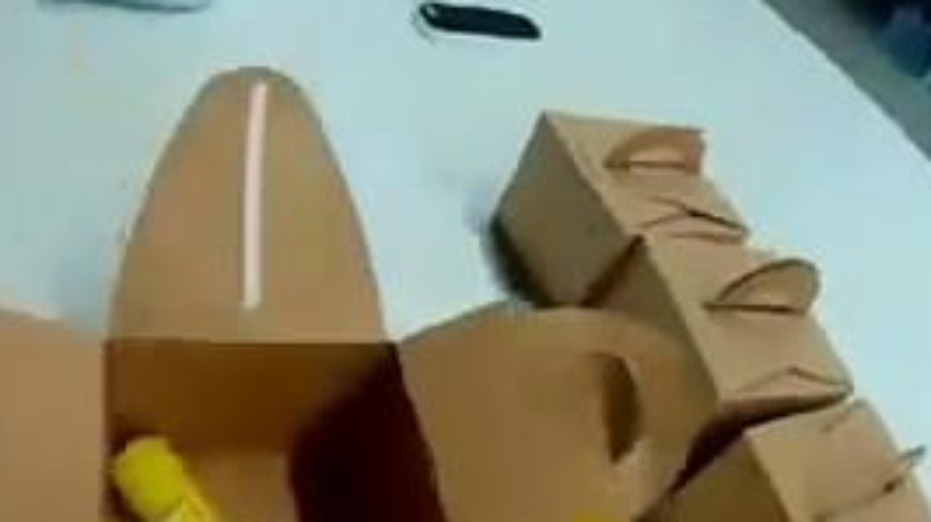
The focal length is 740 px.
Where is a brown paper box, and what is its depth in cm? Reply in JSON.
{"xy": [596, 187], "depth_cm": 34.9}
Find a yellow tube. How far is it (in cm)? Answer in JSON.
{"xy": [152, 478], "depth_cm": 24.0}
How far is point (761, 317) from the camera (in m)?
0.299
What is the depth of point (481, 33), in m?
0.620
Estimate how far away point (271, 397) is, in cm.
25.3
